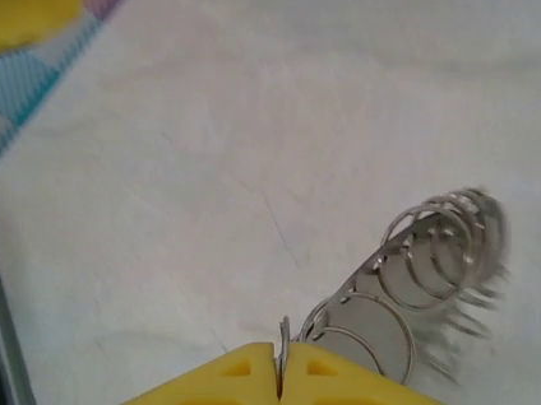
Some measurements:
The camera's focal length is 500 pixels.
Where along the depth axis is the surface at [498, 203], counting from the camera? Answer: 9.7 in
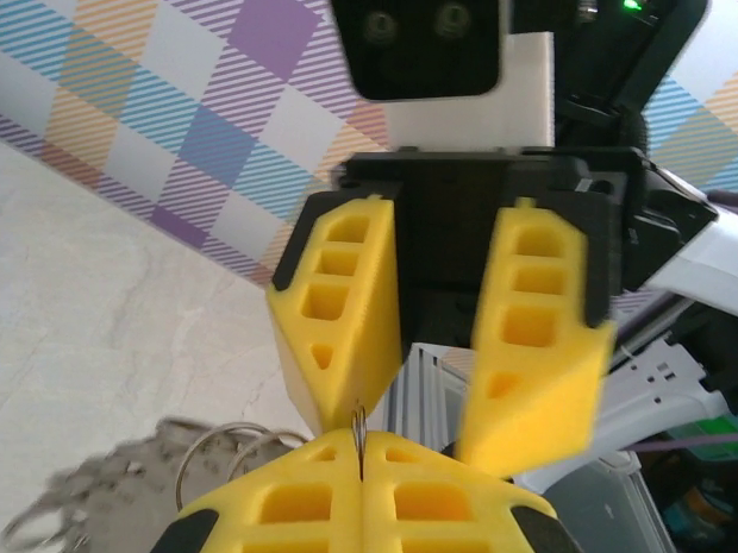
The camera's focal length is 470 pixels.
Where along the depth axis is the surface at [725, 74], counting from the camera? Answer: 22.1 in
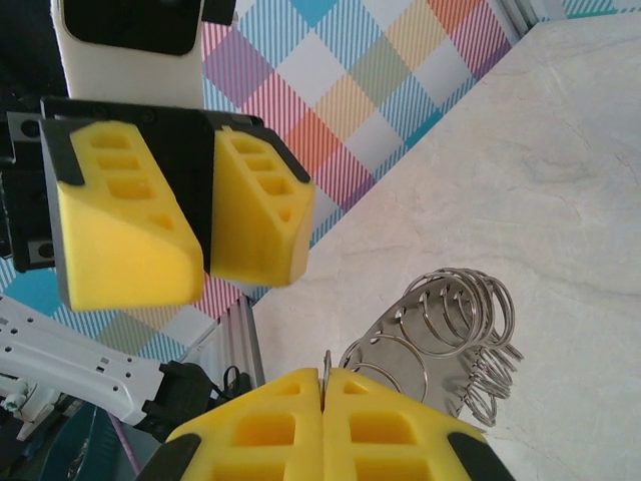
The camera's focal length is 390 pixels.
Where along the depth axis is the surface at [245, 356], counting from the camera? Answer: 25.7 in
